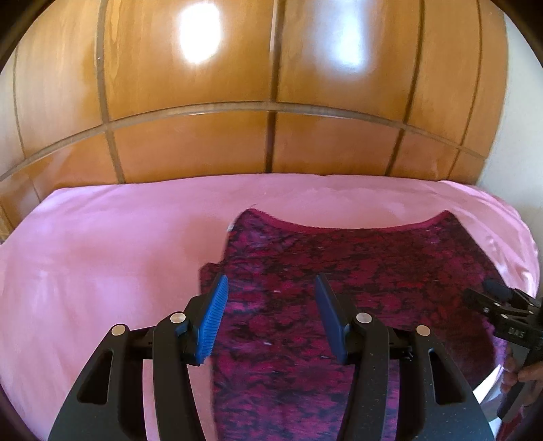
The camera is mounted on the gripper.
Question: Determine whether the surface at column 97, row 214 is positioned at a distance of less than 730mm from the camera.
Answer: Yes.

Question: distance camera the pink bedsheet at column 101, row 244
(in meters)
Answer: Somewhere near 0.243m.

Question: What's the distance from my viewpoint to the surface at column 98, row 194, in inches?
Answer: 14.0in or so.

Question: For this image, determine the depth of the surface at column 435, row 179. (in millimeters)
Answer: Estimated at 605mm.

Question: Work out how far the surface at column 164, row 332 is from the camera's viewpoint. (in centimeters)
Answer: Approximately 6.6cm.

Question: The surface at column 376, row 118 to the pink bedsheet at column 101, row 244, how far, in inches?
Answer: That's roughly 25.5in.

